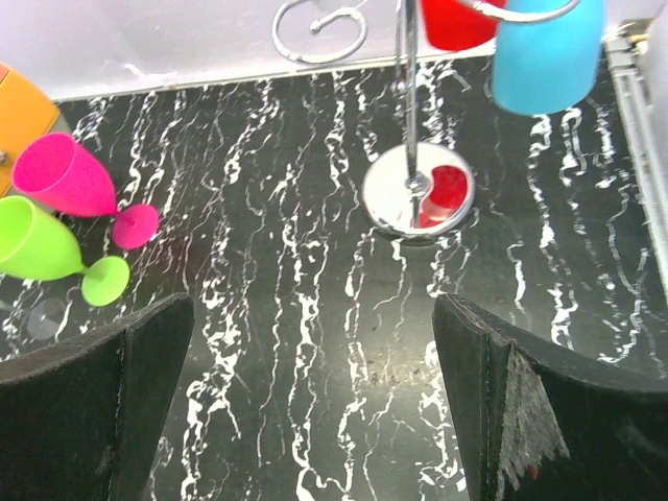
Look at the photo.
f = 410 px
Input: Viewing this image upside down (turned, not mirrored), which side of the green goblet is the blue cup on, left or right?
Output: Left
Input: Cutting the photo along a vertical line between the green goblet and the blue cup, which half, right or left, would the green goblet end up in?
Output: Left
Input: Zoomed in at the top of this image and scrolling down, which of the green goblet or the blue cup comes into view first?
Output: The blue cup
